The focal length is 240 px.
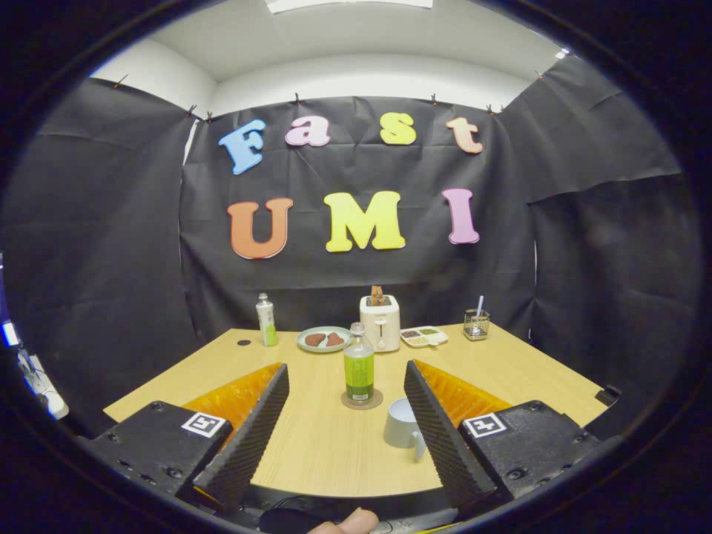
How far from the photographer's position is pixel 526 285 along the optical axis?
102.7 cm

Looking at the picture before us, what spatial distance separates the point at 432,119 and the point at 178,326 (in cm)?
184.1

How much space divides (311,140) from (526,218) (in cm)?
121.7

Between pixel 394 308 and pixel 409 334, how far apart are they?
8.41 inches

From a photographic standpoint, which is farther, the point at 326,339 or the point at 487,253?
the point at 487,253

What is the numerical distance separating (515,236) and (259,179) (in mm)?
1333

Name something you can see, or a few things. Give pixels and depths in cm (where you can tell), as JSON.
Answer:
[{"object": "grey cup", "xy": [403, 423], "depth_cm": 27.9}, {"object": "divided tray", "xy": [423, 337], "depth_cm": 81.2}, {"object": "tall green-white bottle", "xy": [266, 319], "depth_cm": 79.5}, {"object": "wooden table", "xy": [315, 446], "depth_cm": 29.1}, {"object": "wire holder", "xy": [477, 323]}, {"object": "round coaster", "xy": [361, 401], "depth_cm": 44.4}]

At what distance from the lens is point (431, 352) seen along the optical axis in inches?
27.44

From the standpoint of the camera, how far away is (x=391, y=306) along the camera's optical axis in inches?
29.13

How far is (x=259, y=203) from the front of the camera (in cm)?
104.4

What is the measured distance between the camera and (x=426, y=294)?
3.464 feet

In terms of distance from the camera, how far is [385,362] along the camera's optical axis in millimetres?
656

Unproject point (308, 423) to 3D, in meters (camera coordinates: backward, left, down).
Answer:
(-0.361, 0.090, 0.350)

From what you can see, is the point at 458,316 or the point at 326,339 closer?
the point at 326,339

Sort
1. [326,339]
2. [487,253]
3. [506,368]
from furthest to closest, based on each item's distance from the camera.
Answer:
[487,253], [326,339], [506,368]

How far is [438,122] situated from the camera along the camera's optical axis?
1.050 metres

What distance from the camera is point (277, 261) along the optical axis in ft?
3.421

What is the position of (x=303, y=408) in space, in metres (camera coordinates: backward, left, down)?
(-0.416, 0.110, 0.346)
